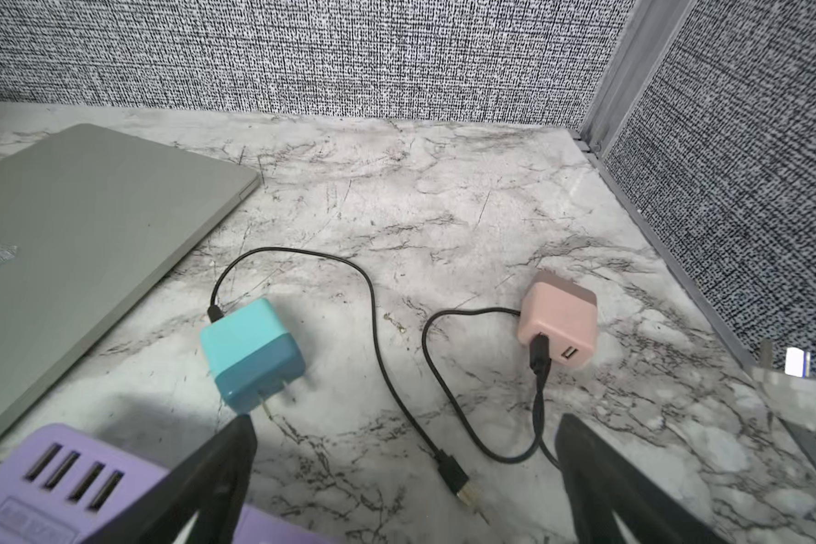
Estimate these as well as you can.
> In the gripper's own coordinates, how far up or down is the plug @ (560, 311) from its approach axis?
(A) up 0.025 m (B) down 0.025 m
B
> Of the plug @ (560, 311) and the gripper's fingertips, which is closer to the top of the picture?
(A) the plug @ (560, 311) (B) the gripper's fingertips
A
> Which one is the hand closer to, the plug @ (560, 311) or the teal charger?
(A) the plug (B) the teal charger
B
